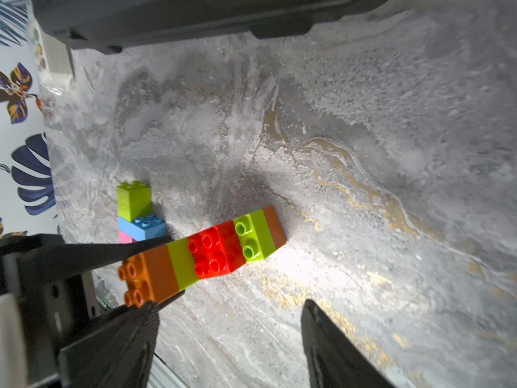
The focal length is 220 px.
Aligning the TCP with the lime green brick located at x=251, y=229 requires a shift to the right.
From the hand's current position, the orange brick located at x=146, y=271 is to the left.
